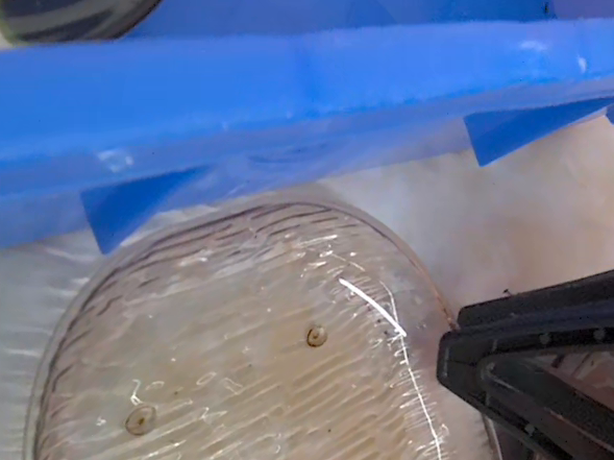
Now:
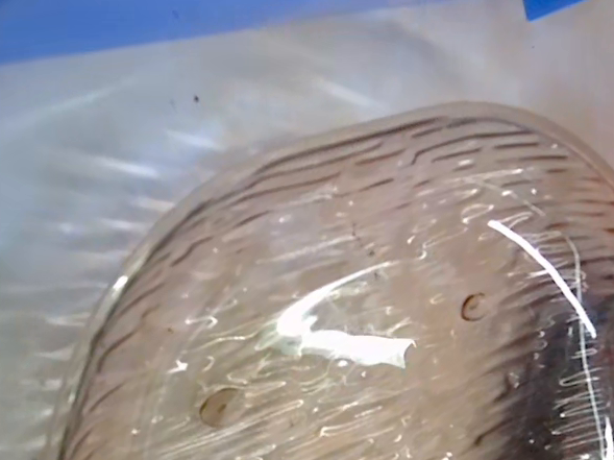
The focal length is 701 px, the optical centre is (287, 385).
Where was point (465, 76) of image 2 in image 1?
[442, 205]
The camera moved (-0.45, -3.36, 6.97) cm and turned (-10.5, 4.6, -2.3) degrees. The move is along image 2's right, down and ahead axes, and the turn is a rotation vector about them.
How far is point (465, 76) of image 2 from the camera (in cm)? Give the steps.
In image 1: (442, 205)
Lens distortion: small, but non-square pixels can throw off triangulation
Estimated depth: about 17.2 cm
